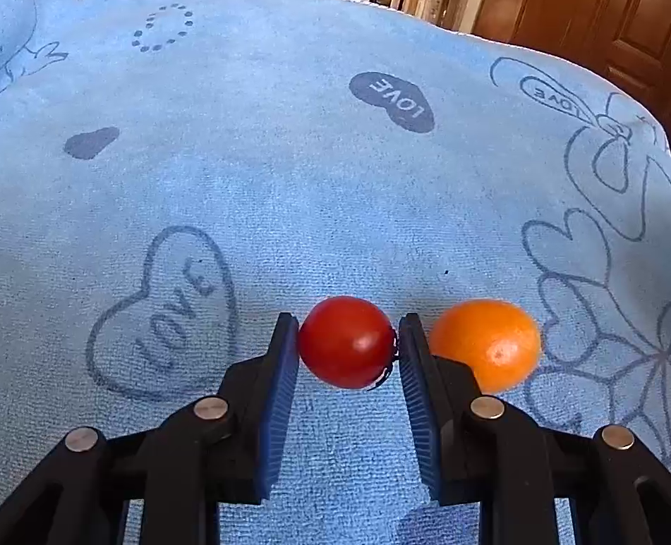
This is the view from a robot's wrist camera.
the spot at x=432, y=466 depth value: 77 mm.
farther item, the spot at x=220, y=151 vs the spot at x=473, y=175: The spot at x=473, y=175.
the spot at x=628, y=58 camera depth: 951 mm.
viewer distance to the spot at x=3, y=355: 126 mm.
